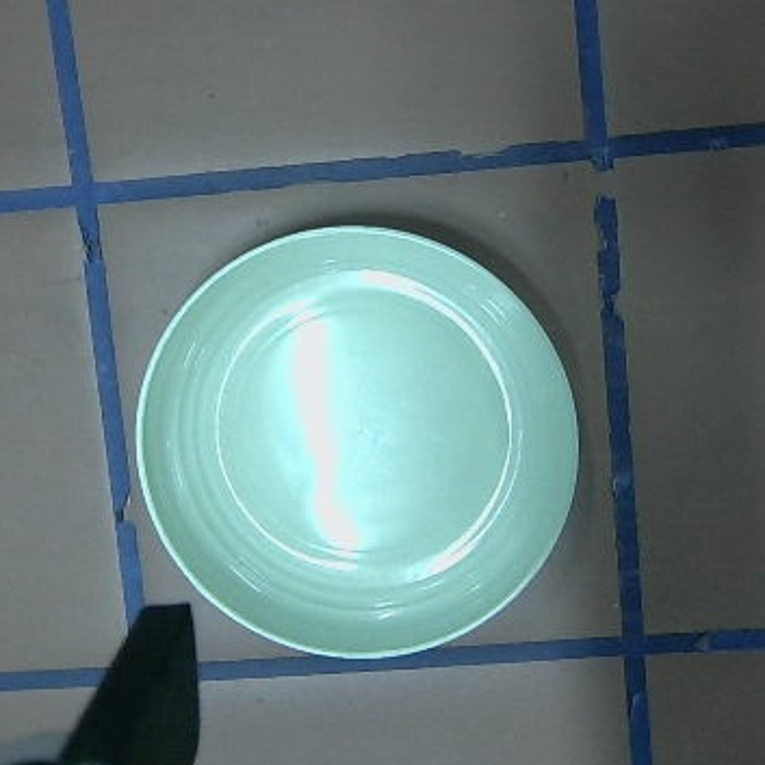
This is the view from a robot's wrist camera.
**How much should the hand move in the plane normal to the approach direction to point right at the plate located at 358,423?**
In the gripper's frame, pointing the fingers straight at the plate located at 358,423 calls for a shift of 40 millimetres left and 52 millimetres down.

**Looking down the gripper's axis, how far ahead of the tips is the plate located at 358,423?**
Estimated 314 millimetres.

